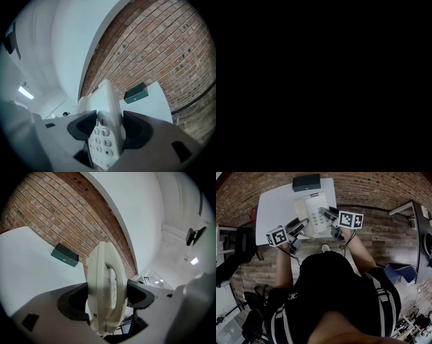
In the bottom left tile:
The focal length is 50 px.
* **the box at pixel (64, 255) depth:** 0.34 m
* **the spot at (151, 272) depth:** 1.94 m
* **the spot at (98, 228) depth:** 0.46 m
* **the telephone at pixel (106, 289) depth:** 0.09 m
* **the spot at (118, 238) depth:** 0.64 m
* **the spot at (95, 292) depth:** 0.08 m
